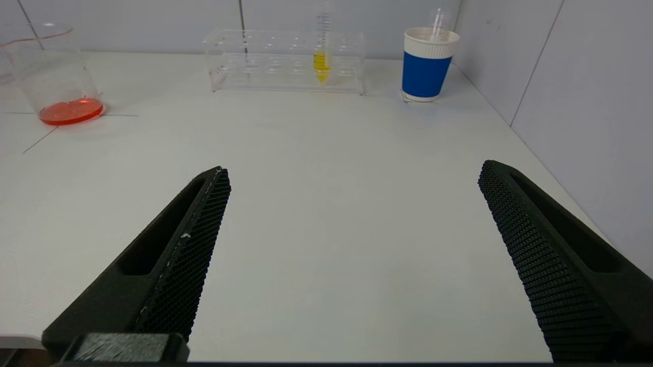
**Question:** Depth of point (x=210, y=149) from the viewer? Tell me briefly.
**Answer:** Estimated at 38.6 cm.

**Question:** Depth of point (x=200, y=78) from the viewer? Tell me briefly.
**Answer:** Estimated at 54.9 cm.

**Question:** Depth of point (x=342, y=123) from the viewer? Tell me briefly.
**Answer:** Estimated at 44.4 cm.

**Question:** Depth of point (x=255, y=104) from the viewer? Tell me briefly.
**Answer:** Estimated at 48.0 cm.

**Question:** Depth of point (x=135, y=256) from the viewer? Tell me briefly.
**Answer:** Estimated at 8.2 cm.

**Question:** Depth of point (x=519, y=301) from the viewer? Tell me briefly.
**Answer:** Estimated at 24.1 cm.

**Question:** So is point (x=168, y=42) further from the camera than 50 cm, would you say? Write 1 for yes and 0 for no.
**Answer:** 1

